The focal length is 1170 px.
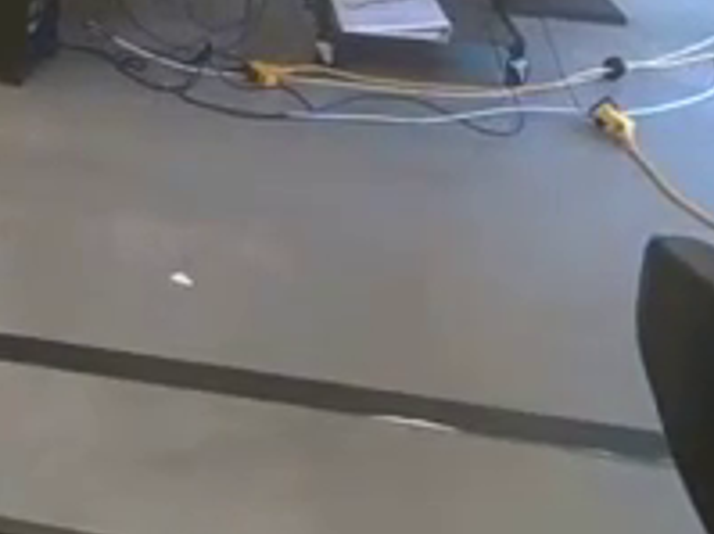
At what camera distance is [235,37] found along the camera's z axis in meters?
2.990

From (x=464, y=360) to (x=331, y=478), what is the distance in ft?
1.289

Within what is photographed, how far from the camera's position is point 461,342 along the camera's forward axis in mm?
2018

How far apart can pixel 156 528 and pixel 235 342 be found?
433 millimetres

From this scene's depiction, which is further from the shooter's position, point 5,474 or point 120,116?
point 120,116

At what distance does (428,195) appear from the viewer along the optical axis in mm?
2480

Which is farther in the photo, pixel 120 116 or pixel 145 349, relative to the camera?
pixel 120 116

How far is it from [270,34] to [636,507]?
5.635ft

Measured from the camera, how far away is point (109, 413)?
5.563ft

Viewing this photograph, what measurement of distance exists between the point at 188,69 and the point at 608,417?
4.679 feet

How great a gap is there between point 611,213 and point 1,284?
4.183 feet

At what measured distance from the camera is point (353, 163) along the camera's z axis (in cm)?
254.3

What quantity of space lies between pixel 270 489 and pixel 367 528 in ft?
0.449

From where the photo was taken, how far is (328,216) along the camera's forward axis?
2.314 m

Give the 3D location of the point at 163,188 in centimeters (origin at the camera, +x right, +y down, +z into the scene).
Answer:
(-38.8, -15.6, 230.9)

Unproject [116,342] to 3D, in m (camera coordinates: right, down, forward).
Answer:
(-0.381, 0.118, 1.842)

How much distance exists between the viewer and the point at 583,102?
3.068 meters

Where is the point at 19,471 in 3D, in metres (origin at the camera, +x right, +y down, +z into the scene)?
(-0.450, 0.271, 1.559)

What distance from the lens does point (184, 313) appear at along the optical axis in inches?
76.58

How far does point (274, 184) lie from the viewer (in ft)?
7.874
